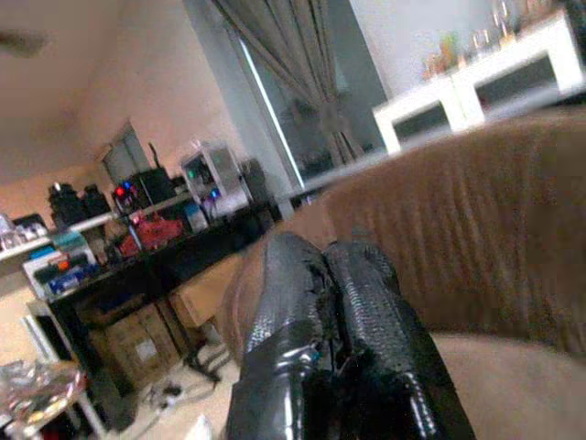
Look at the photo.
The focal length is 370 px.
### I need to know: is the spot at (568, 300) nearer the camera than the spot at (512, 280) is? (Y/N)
Y.

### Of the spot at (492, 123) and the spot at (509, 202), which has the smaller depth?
The spot at (509, 202).

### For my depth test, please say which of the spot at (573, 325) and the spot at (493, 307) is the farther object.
The spot at (493, 307).

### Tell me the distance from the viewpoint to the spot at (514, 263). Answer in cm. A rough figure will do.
58 centimeters.

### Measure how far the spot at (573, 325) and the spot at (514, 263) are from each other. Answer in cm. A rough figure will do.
12 centimeters.

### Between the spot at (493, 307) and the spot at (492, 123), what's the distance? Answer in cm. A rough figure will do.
34 centimeters.

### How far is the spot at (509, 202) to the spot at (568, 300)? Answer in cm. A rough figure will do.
17 centimeters.

